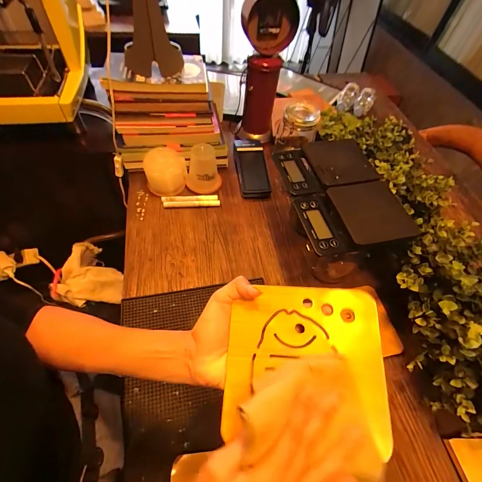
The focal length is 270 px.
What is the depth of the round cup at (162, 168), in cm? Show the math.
Opposite edges: (164, 146), (164, 196)
Actual size ≈ 12.9 cm
Size in pixels = 196 - 146 = 50 px
Distance from the camera = focal length · actual size / size in pixels = 270 · 12.9 / 50 = 69.7 cm
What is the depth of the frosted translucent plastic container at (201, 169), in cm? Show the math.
Opposite edges: (203, 143), (203, 194)
Actual size ≈ 13.5 cm
Size in pixels = 194 - 143 = 51 px
Distance from the camera = focal length · actual size / size in pixels = 270 · 13.5 / 51 = 71.5 cm
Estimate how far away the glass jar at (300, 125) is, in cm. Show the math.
Opposite edges: (297, 101), (297, 148)
Actual size ≈ 12.4 cm
Size in pixels = 148 - 101 = 47 px
Distance from the camera = focal length · actual size / size in pixels = 270 · 12.4 / 47 = 71.2 cm
